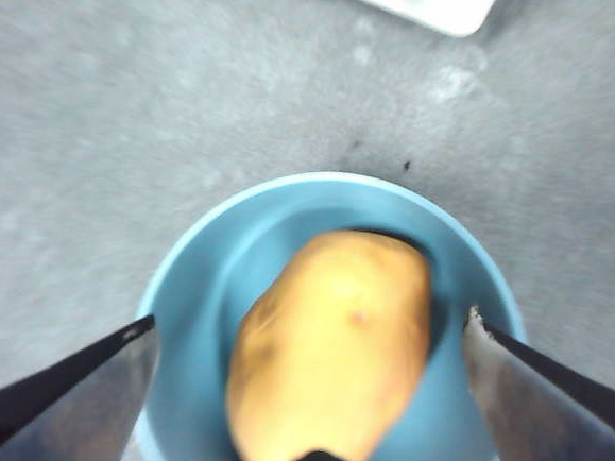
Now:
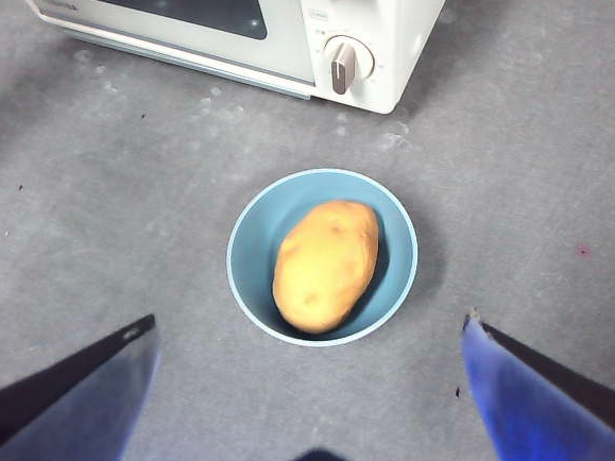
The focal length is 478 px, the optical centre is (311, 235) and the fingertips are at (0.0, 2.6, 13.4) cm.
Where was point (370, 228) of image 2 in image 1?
[421, 307]
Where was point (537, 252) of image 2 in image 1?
out of view
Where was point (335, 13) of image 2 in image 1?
out of view
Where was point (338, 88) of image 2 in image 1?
out of view
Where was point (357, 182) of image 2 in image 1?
[394, 200]
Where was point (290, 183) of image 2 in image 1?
[263, 192]
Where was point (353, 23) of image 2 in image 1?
out of view
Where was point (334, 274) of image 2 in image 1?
[353, 417]
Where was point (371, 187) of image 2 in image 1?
[419, 210]
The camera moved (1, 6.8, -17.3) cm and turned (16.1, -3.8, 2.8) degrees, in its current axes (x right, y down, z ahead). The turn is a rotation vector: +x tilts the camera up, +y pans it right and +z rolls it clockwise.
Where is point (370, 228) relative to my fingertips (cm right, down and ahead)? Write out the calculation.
Match in image 1: (421, 307)
Lens distortion: small
Corrected for the turn = (421, 307) rotated by (-16.1, 3.8, -2.8) degrees = (474, 450)
Parallax in y = 450 − 228 = 222 px
Pixels from centre = 450 − 235 = 215 px
Depth = (focal length × move down − pixels from centre × move ahead) / parallax = (478 × 6.8 − 215 × (-17.3)) / 222 = (3250.4 − (-3719.5)) / 222 = 6969.9 / 222 = 31.4 cm
Right of the camera = (x − centre x) × depth / focal length = (370 − 311) × 31.4 / 478 = 3.9 cm
Down from the camera = (y − centre y) × depth / focal length = (228 − 235) × 31.4 / 478 = -0.5 cm
Offset = (right, down, depth) − fingertips = (3.9, -0.5, 31.4) − (0.0, 2.6, 13.4) = (3.9, -3.1, 18.0) cm
Between the fingers? no
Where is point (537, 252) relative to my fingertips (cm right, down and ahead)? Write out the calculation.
Match in image 1: out of view, so can't triangulate
Depth by eye ≈ 33.9 cm
Right of the camera = (x − centre x) × depth / focal length = (537 − 311) × 33.9 / 478 = 16.0 cm
Down from the camera = (y − centre y) × depth / focal length = (252 − 235) × 33.9 / 478 = 1.2 cm
Offset = (right, down, depth) − fingertips = (16.0, 1.2, 33.9) − (0.0, 2.6, 13.4) = (16.0, -1.4, 20.5) cm
Between the fingers? no
